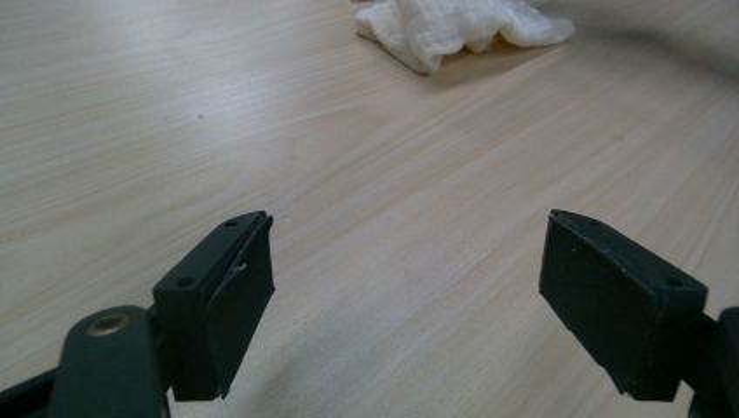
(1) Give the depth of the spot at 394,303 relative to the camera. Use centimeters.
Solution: 15.0 centimeters
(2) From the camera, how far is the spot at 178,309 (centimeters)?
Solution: 6.3 centimeters
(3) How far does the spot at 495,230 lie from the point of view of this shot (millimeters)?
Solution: 178 millimeters
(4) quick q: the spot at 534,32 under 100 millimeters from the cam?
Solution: no
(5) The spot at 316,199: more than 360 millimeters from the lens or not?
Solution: no
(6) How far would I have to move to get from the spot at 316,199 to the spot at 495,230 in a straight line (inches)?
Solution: 3.4 inches
